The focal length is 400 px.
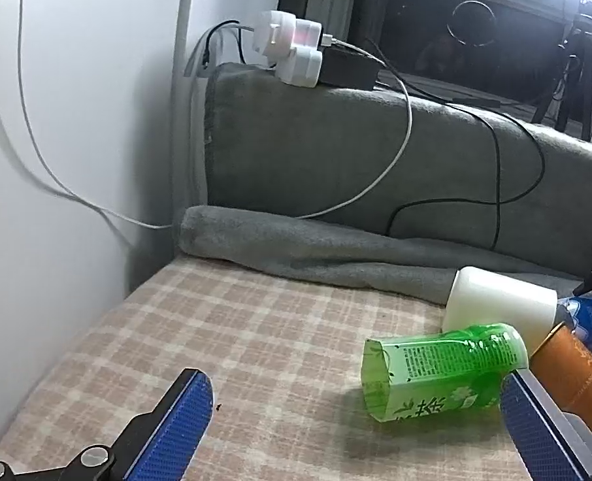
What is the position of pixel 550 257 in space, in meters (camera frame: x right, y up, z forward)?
(0.283, -0.017, 0.386)

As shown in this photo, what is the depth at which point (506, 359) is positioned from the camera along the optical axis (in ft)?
0.787

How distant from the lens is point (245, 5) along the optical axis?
0.528 metres

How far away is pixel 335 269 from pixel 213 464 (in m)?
0.238

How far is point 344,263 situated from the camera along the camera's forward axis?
41.0 cm

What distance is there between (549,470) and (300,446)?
0.195 meters

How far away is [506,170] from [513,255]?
0.098 m

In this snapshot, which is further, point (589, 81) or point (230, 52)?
point (230, 52)

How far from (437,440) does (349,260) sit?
20.9 cm

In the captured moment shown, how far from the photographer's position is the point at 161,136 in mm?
450

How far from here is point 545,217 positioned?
371 millimetres

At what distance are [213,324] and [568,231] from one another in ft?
1.244

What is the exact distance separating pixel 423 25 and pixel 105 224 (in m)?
1.012

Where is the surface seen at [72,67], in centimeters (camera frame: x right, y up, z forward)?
(-19.5, 14.7, 28.3)

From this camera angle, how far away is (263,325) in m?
0.345

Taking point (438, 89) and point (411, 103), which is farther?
point (438, 89)

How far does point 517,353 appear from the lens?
24.3 cm

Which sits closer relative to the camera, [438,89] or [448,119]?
[448,119]

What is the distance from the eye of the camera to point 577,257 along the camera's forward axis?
0.375 m

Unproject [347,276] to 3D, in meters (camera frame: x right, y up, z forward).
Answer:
(0.052, -0.037, 0.404)

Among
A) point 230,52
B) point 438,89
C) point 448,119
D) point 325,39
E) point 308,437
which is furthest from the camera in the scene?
point 438,89

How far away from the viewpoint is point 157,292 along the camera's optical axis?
375 mm

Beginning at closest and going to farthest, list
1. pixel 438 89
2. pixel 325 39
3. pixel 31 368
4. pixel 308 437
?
pixel 308 437, pixel 31 368, pixel 325 39, pixel 438 89
